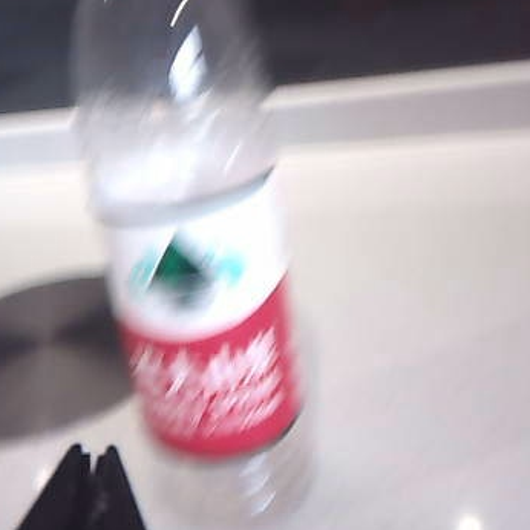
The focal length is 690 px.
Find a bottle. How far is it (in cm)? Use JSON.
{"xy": [164, 54], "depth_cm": 19.0}
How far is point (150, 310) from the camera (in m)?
0.220
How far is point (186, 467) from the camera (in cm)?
25.9
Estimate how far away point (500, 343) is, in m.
0.333
